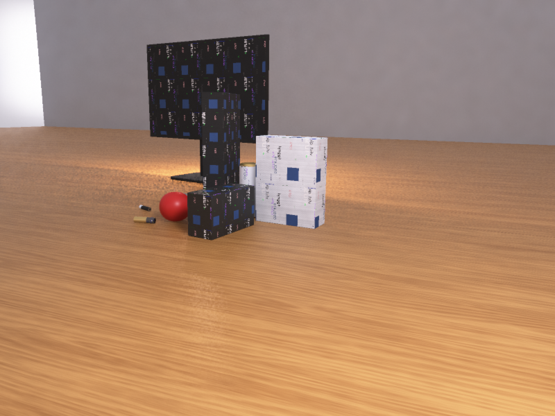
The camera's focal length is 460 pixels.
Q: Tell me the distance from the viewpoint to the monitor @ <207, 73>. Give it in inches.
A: 65.7 inches
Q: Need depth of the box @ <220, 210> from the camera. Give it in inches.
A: 37.9 inches
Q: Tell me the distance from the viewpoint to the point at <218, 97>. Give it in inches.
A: 43.3 inches
